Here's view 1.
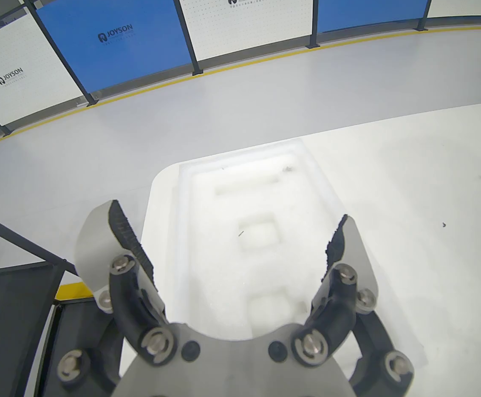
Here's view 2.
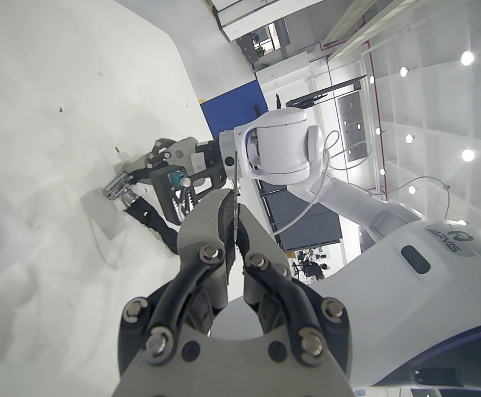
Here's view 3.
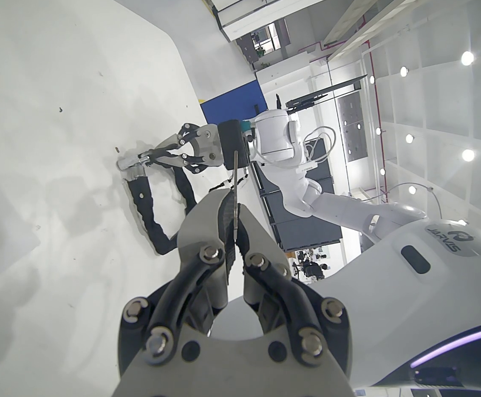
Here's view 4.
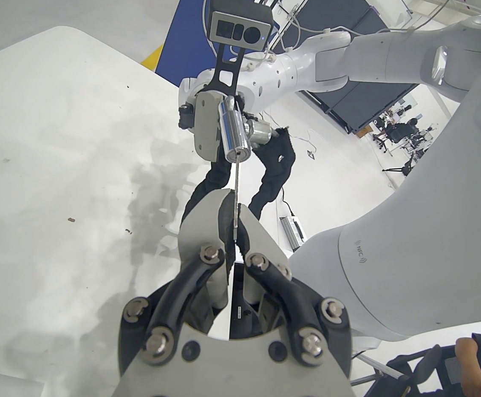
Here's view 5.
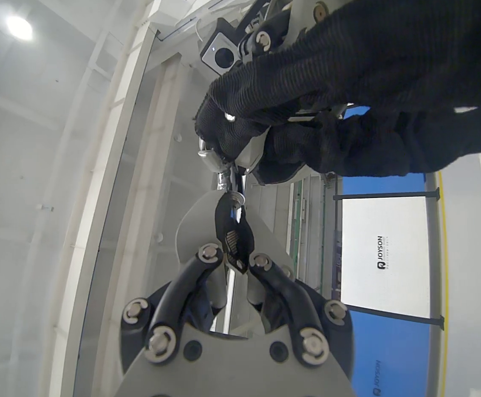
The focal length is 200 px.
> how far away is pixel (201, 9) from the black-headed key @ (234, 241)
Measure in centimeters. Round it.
approximately 433cm
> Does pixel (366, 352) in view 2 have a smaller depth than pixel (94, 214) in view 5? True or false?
true
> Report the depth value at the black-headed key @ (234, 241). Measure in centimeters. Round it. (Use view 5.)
approximately 12cm
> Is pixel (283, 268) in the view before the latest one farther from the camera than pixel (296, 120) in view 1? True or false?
false
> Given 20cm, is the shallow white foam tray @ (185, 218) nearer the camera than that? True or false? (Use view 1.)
false
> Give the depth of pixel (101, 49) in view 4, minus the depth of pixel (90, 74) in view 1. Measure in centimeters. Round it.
-177cm
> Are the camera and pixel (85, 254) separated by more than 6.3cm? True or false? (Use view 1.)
true
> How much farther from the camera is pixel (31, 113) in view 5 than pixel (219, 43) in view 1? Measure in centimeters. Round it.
45cm
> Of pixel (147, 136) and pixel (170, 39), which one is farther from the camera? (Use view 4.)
pixel (170, 39)
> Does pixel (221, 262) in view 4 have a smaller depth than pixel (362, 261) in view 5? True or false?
true
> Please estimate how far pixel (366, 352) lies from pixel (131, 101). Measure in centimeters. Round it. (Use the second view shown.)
approximately 62cm
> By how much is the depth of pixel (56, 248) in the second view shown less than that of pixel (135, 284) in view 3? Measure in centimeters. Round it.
8cm
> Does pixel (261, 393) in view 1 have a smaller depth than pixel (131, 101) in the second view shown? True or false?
true
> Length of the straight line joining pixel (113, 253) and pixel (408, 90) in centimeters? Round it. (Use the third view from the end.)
approximately 592cm
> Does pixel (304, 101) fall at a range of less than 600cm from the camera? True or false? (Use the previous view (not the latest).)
true
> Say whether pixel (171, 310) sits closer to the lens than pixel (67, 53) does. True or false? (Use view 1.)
true
